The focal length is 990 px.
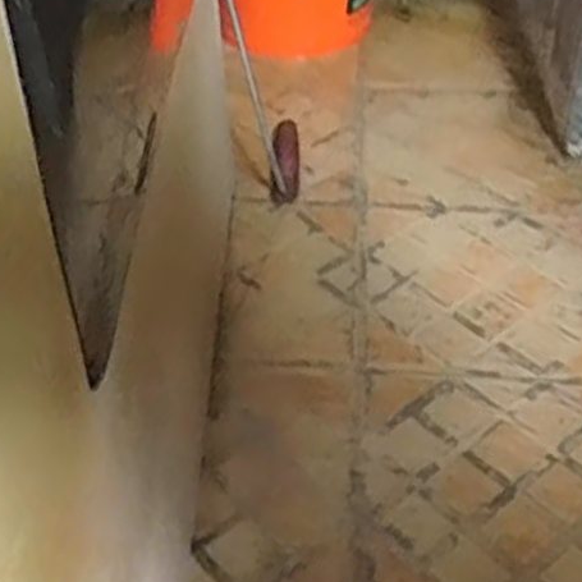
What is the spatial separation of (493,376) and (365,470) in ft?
0.419

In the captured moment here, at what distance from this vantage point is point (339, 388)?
694 mm

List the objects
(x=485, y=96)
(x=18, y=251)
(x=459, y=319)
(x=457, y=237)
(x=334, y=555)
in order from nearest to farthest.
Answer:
1. (x=18, y=251)
2. (x=334, y=555)
3. (x=459, y=319)
4. (x=457, y=237)
5. (x=485, y=96)

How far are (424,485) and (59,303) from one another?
39.1 centimetres

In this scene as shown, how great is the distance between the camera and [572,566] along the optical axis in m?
0.599

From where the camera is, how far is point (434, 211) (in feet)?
2.784

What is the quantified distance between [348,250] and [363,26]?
1.126ft

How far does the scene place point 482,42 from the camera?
1.093 metres

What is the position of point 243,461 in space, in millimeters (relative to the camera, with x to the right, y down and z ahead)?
(-31, 110, 641)

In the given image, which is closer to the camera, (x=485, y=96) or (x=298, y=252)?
(x=298, y=252)

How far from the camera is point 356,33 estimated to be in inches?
41.04

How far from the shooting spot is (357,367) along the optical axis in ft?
2.329

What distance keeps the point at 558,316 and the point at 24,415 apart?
21.93 inches

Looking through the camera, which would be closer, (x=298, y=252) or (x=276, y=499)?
(x=276, y=499)

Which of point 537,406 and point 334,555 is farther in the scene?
point 537,406

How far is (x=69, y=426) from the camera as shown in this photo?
12.13 inches

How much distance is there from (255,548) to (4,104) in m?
0.408

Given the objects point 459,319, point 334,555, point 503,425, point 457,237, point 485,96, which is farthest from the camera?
point 485,96

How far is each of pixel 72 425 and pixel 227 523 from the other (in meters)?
0.316

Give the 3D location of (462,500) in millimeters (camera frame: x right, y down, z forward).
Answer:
(108, 132, 631)

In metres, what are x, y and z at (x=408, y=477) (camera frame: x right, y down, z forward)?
(0.076, 0.120, 0.644)

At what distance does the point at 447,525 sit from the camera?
2.028ft

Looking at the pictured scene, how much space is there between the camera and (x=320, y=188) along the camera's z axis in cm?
87.6
